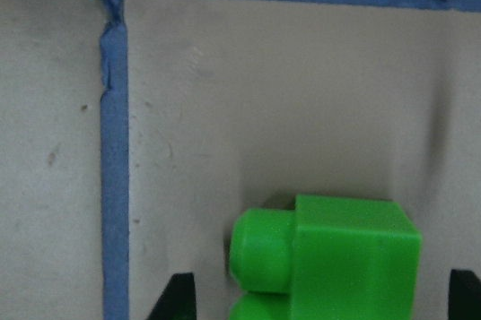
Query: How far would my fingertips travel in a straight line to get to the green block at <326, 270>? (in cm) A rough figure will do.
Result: About 4 centimetres.
